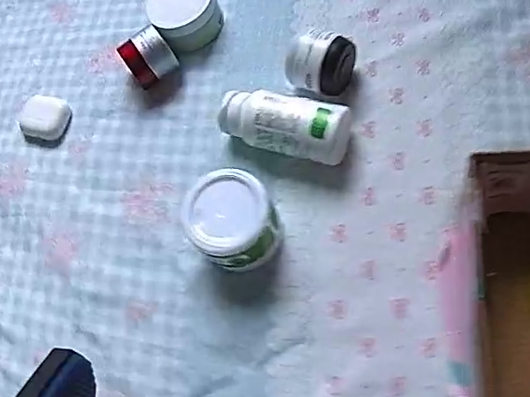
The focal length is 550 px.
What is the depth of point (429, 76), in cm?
45.6
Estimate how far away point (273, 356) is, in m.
0.394
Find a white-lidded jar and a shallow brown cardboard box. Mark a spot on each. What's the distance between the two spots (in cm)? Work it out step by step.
White-lidded jar: at (230, 223), depth ~ 38.7 cm
Shallow brown cardboard box: at (516, 355), depth ~ 36.5 cm
Difference in the image plane ~ 22.7 cm
Depth difference = 38.7 - 36.5 = 2.2 cm
Total distance = sqrt(difference in the image plane**2 + depth difference**2) = sqrt(22.7**2 + 2.2**2) = 22.8 cm
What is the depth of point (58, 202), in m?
0.461
